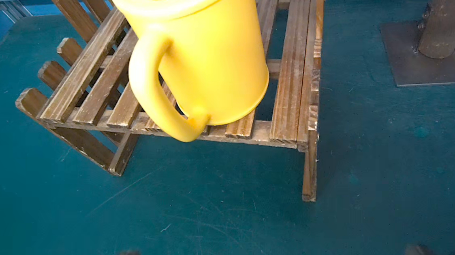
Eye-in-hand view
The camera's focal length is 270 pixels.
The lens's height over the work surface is 355 mm.
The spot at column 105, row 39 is 147 mm above the work surface.
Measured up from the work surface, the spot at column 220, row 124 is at 150 mm.
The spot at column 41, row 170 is 0 mm above the work surface.
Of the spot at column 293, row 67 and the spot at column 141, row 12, the spot at column 293, row 67 is lower.
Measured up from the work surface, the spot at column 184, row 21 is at 257 mm.
